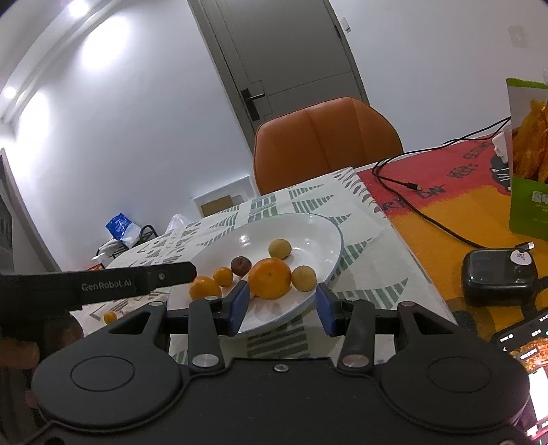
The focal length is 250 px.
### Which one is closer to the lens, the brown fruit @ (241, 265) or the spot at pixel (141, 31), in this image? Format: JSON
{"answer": "brown fruit @ (241, 265)"}

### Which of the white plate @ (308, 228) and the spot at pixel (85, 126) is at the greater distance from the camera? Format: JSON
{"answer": "spot at pixel (85, 126)"}

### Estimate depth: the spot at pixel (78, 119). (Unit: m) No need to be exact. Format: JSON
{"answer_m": 1.5}

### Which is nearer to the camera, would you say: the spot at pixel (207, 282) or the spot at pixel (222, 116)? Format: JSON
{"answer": "spot at pixel (207, 282)"}

